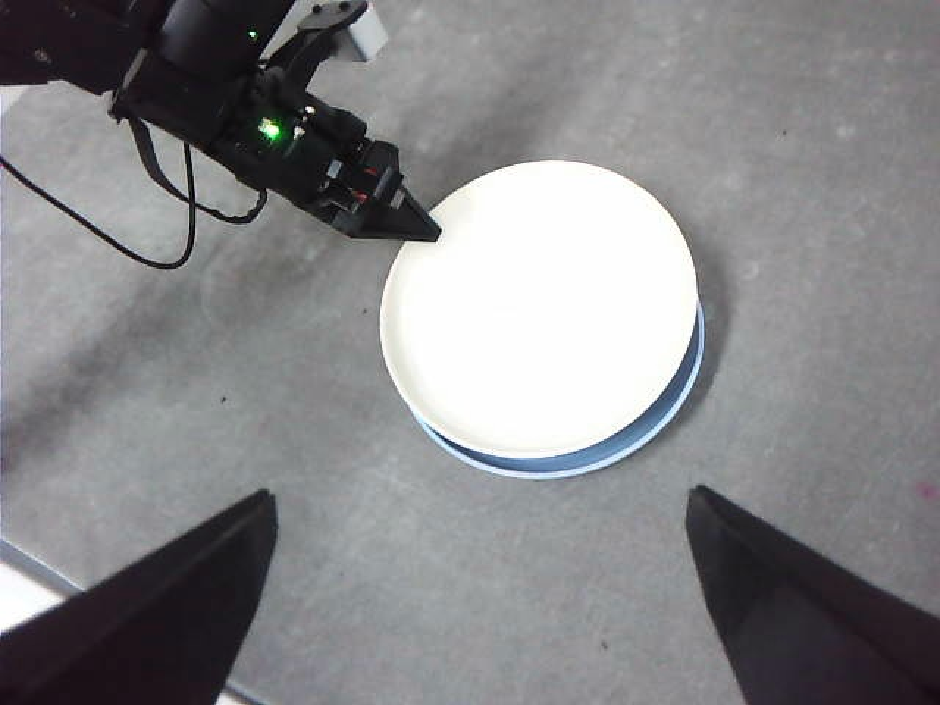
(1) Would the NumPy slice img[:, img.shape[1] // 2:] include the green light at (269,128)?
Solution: no
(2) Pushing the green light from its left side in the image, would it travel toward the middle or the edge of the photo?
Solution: the middle
